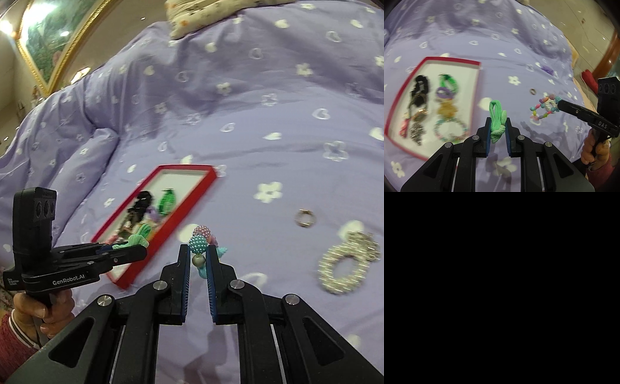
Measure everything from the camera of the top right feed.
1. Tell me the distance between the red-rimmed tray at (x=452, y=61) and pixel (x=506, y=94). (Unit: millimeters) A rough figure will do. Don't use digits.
two hundred twelve millimetres
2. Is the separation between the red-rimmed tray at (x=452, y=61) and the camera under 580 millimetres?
yep
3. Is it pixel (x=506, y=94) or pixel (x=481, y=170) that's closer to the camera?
pixel (x=481, y=170)
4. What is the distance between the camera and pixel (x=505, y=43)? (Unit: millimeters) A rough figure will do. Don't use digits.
four hundred thirty-eight millimetres
